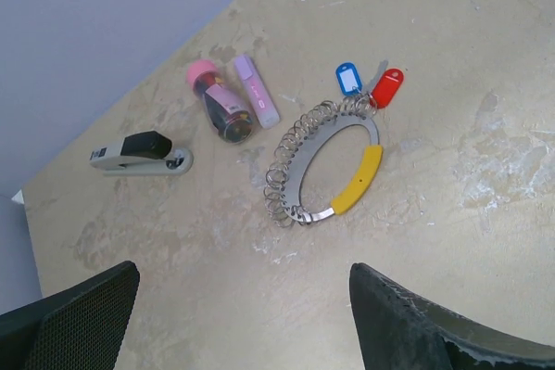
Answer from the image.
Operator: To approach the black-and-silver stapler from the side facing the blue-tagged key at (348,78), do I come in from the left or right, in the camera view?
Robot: Right
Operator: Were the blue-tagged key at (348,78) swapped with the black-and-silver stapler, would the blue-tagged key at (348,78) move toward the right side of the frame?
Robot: No
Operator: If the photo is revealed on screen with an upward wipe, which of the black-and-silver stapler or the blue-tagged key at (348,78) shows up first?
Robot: The black-and-silver stapler
